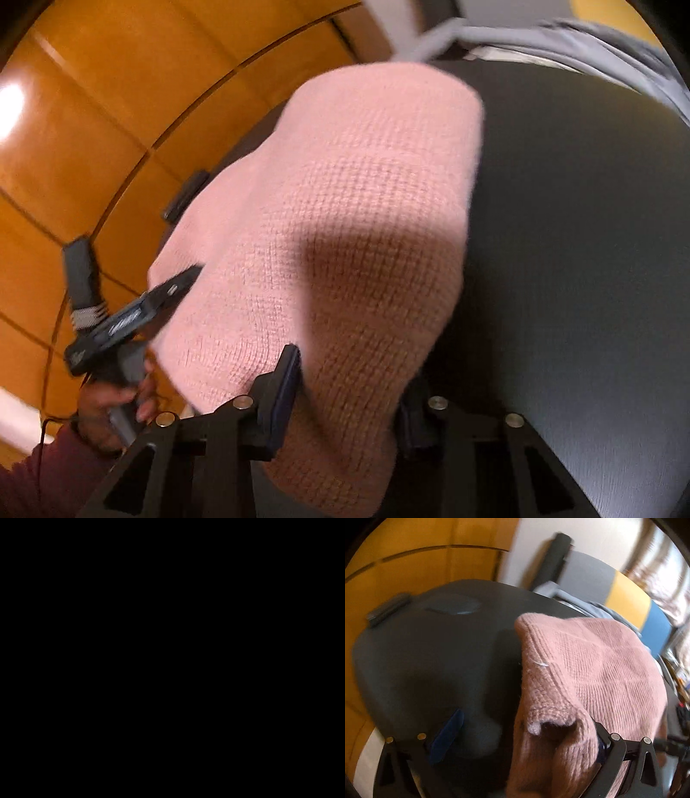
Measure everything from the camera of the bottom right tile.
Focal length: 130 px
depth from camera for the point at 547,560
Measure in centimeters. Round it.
77 centimeters
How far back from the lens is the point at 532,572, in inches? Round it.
40 inches
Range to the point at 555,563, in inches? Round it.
30 inches
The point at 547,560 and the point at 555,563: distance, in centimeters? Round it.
7 centimeters
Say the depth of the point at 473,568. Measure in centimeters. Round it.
63 centimeters
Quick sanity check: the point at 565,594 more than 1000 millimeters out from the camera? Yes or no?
No
